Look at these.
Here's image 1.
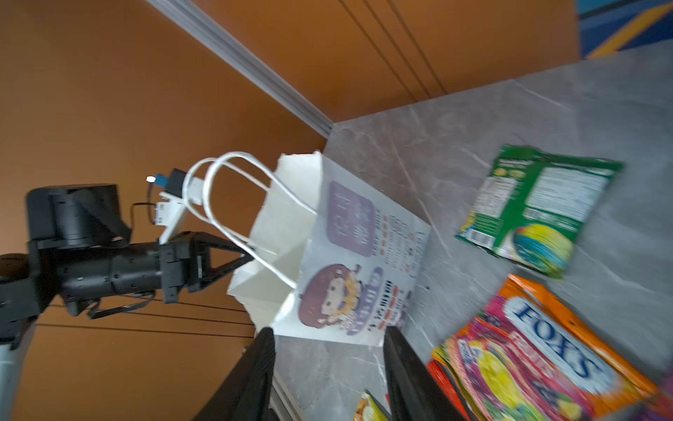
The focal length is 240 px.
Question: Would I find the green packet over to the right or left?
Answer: Right.

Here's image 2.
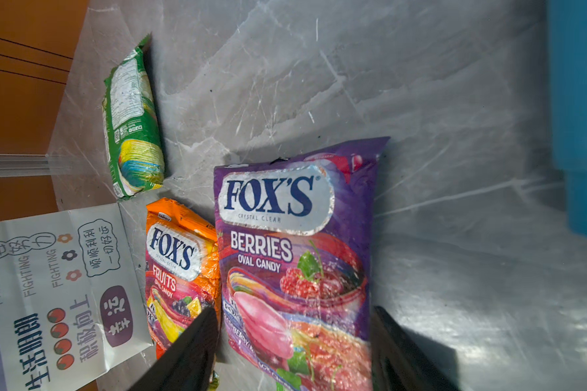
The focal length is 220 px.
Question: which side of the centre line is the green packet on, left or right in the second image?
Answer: Left.

